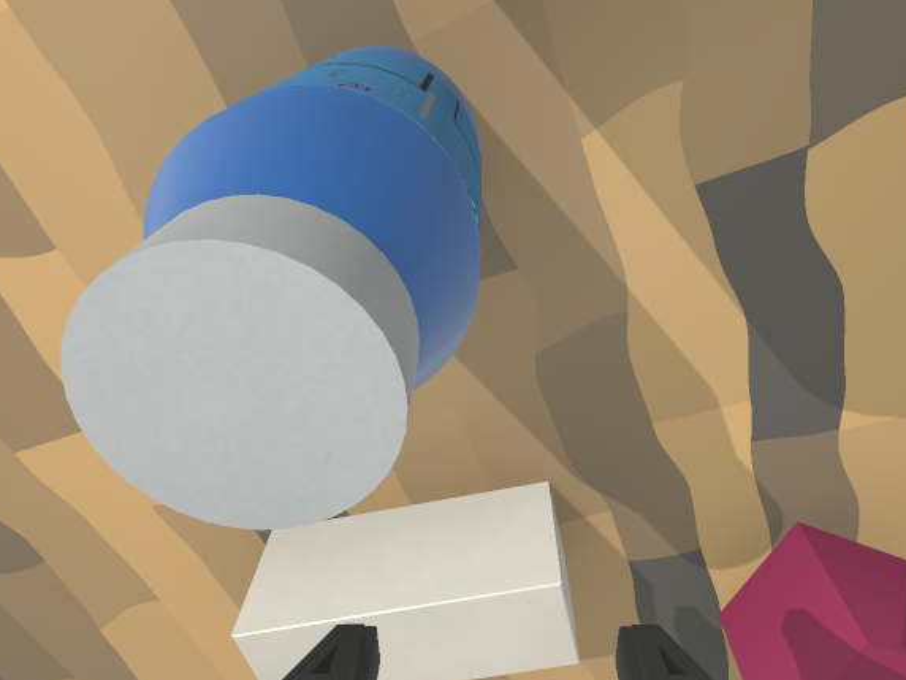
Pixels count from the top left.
left-right and up-down from the tool axis to the block @ (851,650): Right by 8.8 cm; down by 6.3 cm.
the bottle @ (285,295) depth from viewpoint: 5.6 cm.
fingertip-to-block @ (418,590) distance: 7.8 cm.
hand-frame displacement to point (661,19): Right by 3.3 cm; up by 7.5 cm; forward by 8.8 cm.
closest to end effector among point (586,500) and point (395,91): Point (395,91).
